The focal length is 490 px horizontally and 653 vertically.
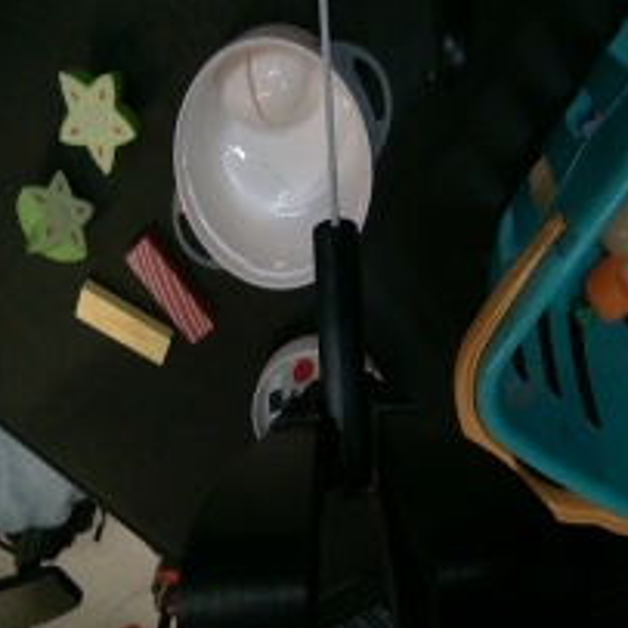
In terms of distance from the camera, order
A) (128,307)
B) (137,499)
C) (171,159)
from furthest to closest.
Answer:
(137,499) → (128,307) → (171,159)

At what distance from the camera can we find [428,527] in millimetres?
77

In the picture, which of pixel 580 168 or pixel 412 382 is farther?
pixel 412 382

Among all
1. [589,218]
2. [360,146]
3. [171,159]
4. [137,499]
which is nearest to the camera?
[589,218]

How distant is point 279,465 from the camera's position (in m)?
0.094

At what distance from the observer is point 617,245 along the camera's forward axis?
322mm

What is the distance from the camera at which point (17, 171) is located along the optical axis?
0.353 metres

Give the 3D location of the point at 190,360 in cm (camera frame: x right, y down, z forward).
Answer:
(-10.7, 3.0, 42.1)

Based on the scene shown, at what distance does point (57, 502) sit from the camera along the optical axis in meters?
0.751

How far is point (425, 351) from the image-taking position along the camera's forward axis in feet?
1.317

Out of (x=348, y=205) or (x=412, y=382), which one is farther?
(x=412, y=382)

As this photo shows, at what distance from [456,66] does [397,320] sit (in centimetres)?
23.8

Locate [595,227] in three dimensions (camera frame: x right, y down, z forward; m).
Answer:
(0.118, -0.027, 0.203)

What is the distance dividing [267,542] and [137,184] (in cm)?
31.5

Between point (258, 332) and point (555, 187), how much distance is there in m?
0.234

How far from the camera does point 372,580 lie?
1.789ft

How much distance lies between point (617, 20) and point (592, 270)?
0.123 m

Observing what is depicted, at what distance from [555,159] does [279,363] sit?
21.9 centimetres

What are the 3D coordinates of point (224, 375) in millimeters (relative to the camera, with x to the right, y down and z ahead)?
(-79, 41, 427)

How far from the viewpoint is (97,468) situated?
19.59 inches

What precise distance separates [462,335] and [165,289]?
23.7 cm

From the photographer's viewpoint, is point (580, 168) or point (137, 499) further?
point (137, 499)

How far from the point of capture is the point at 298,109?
1.000ft
